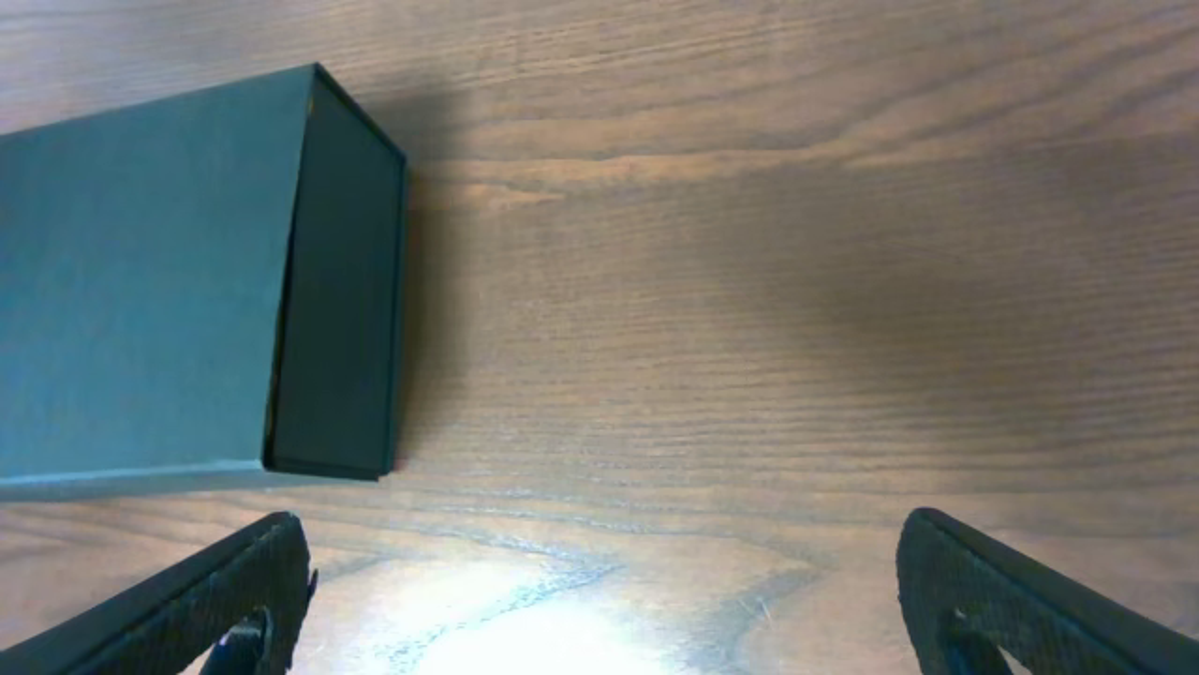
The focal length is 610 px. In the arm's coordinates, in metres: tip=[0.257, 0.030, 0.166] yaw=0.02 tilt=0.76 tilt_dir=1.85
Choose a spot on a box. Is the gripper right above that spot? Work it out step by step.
Box: pixel (201, 205)
Spot straight below the gripper: (692, 538)
Error right in the picture ≈ -0.195 m
Error up in the picture ≈ 0.134 m
Picture right, in the arm's axes = (cos(yaw), sin(yaw)) = (cos(0.02), sin(0.02)) = (1.000, 0.020)
Picture up, in the arm's axes = (-sin(yaw), cos(yaw)) = (-0.020, 1.000)
Move = error right × picture right + error up × picture up = -0.195 × (1.000, 0.020) + 0.134 × (-0.020, 1.000) = (-0.198, 0.130) m
Target = tip + move = (0.257, 0.030) + (-0.198, 0.130) = (0.059, 0.160) m
Distance to move = √((-0.198)² + 0.130²) = 0.237 m
Lined up (within 0.02 m)? 0.237 ≥ 0.02, so no
